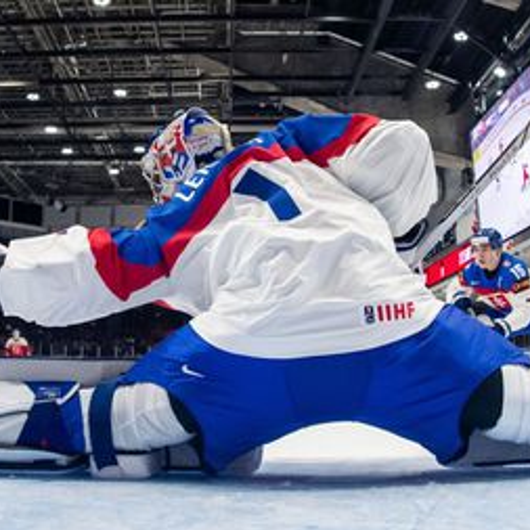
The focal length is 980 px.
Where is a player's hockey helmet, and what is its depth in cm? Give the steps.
Location: (183, 151)
Endpoints: (147, 183), (216, 120)
Apparent size = √((216 − 147)² + (183 − 120)²) = 93 px
True size ≈ 26.0 cm
Distance from the camera = focal length × true size / apparent size = 980 × 26.0 / 93 = 274.0 cm
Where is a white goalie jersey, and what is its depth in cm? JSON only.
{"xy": [258, 246], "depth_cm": 220.9}
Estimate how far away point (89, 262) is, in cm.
227.0
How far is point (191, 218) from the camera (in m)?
2.334
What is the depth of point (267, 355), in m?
2.110
